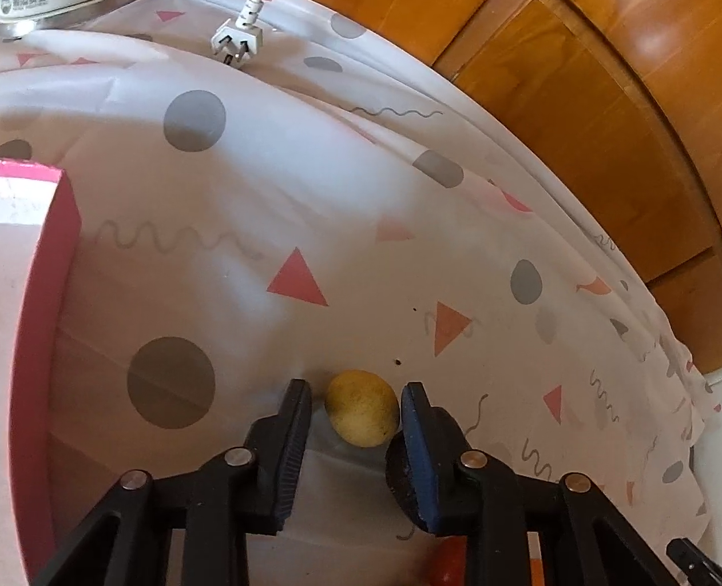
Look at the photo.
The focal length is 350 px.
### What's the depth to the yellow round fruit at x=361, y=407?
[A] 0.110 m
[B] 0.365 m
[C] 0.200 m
A

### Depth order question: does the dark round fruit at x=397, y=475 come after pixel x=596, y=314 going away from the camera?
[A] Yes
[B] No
B

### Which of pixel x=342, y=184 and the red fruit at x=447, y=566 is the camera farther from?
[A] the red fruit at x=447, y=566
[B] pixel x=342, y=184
B

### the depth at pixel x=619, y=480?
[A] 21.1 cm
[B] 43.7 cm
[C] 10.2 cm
A

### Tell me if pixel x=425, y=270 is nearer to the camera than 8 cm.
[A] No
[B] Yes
A

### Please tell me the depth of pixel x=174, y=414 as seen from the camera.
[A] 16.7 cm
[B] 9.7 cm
B

